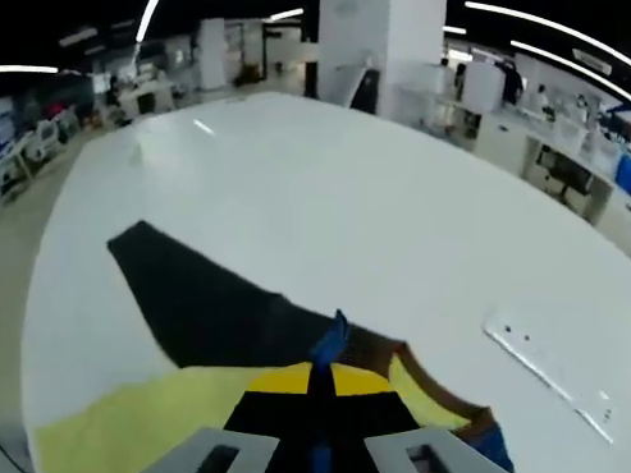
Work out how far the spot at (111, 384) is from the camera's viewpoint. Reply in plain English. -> In camera coordinates, the spot at (111, 384) has a depth of 0.200 meters.
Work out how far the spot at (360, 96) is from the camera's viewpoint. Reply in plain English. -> In camera coordinates, the spot at (360, 96) has a depth of 2.288 meters.
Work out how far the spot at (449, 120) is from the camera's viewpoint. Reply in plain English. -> In camera coordinates, the spot at (449, 120) has a depth of 2.970 meters.
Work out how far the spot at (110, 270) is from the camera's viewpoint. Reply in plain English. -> In camera coordinates, the spot at (110, 270) has a depth of 0.334 meters.
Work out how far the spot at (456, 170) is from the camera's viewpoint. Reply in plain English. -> In camera coordinates, the spot at (456, 170) has a depth of 0.631 meters.
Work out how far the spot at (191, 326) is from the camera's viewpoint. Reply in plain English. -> In camera coordinates, the spot at (191, 326) has a depth of 0.271 meters.
